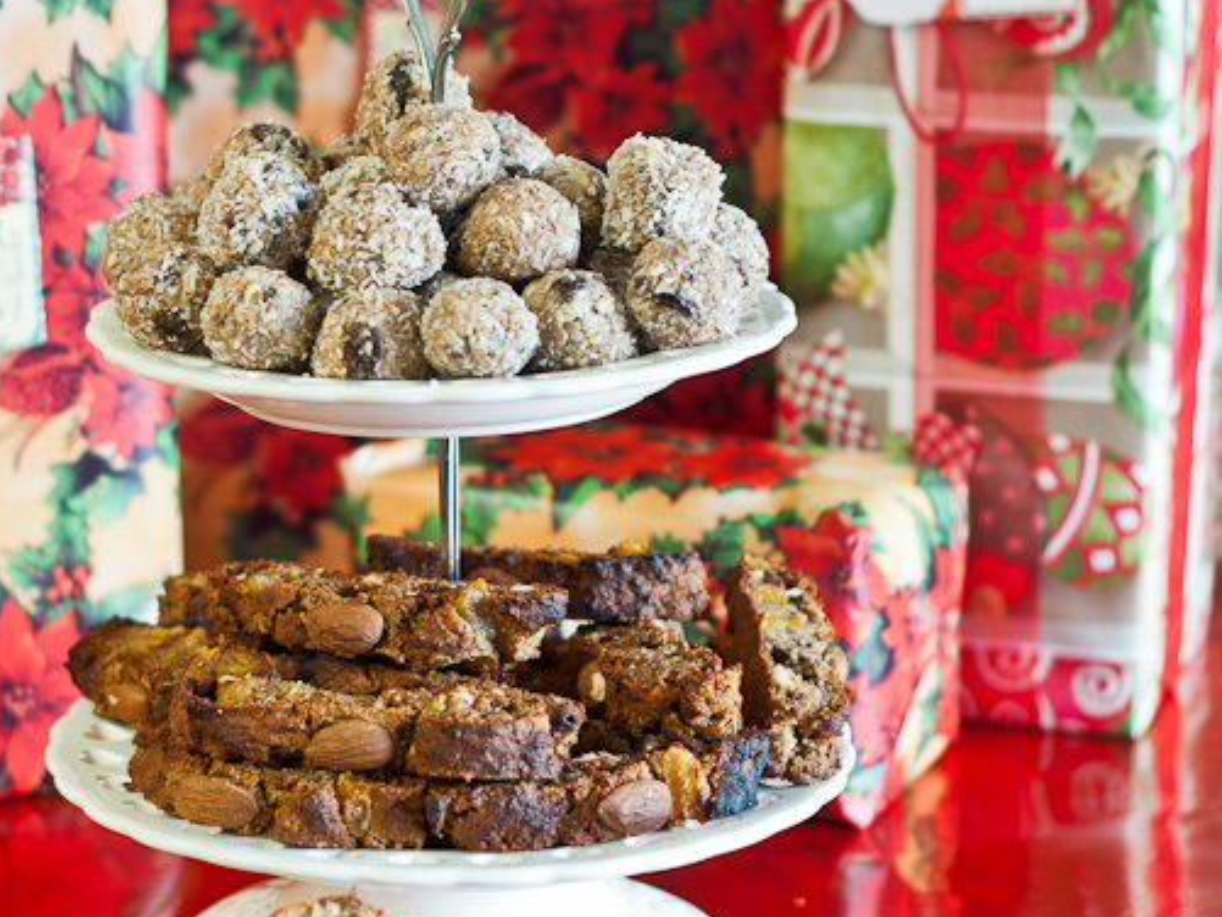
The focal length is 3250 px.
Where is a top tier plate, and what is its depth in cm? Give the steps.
Pixel: (442, 396)
Edges: (106, 357), (793, 328)
Apparent size = sqrt((793 - 106)**2 + (357 - 328)**2) = 688 px
True size ~ 19.4 cm
Depth = focal length * true size / apparent size = 3250 * 19.4 / 688 = 91.6 cm
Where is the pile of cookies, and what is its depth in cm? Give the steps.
Pixel: (471, 698)
Edges: (91, 698), (845, 691)
Apparent size = sqrt((845 - 91)**2 + (698 - 691)**2) = 754 px
True size ~ 22.1 cm
Depth = focal length * true size / apparent size = 3250 * 22.1 / 754 = 95.3 cm
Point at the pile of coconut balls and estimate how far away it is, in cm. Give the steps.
Pixel: (435, 247)
Edges: (103, 257), (762, 242)
Apparent size = sqrt((762 - 103)**2 + (257 - 242)**2) = 659 px
True size ~ 18.9 cm
Depth = focal length * true size / apparent size = 3250 * 18.9 / 659 = 93.2 cm
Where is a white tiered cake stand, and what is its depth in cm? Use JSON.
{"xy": [471, 901], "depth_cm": 99.7}
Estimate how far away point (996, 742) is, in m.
1.309
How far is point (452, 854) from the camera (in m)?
0.919
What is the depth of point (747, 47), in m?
1.373
